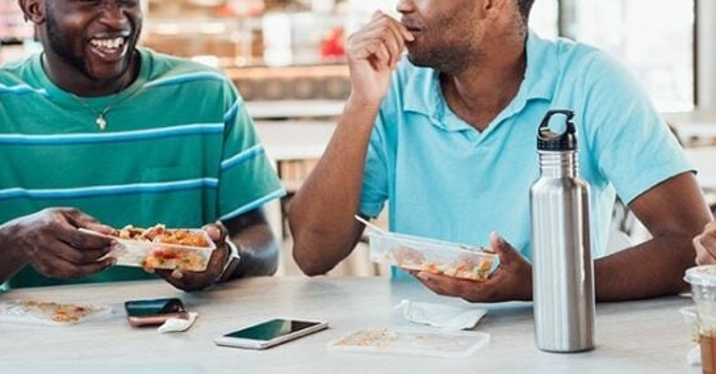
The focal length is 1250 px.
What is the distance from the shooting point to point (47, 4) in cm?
237

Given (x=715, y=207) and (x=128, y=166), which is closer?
(x=128, y=166)

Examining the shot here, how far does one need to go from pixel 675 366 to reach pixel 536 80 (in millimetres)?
788

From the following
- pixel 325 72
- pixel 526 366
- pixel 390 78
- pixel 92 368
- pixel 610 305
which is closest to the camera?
pixel 92 368

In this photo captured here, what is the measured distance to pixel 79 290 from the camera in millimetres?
2073

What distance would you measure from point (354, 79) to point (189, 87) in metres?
0.41

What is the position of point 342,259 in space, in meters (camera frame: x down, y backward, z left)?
(0.13, -2.26, 0.03)

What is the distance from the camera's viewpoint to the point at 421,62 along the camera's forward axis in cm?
222

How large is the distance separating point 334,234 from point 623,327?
0.63m

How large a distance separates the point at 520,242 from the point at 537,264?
597mm

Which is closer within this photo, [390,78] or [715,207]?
[390,78]

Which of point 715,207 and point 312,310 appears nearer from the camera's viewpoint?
point 312,310

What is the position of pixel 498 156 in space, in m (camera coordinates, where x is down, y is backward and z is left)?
(-0.05, -2.19, -0.25)

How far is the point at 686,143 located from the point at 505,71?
12.2 ft

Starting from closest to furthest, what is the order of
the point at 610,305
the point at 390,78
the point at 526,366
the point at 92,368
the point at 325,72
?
the point at 92,368 < the point at 526,366 < the point at 610,305 < the point at 390,78 < the point at 325,72

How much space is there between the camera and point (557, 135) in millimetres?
1555

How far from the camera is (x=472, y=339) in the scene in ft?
5.43

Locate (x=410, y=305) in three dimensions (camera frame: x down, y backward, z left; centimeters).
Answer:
(17, -186, -8)

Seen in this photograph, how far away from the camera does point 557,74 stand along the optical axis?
7.18 feet

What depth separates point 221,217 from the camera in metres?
2.43

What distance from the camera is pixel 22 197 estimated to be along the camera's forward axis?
2325 mm

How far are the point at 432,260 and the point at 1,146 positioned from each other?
37.4 inches

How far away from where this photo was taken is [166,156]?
239 cm
